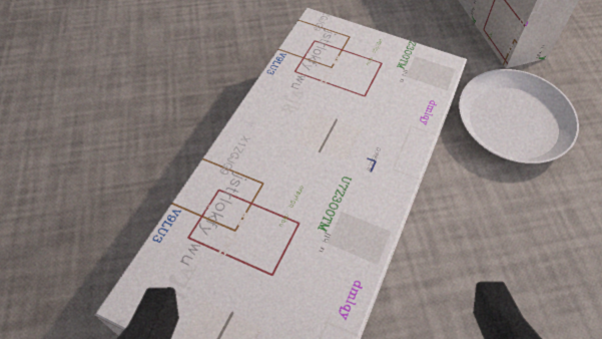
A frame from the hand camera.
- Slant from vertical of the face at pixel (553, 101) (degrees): 46°
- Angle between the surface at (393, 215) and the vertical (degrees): 90°
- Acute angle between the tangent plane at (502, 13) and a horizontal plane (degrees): 90°
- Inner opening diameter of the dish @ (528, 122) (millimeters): 72mm
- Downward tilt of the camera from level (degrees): 58°
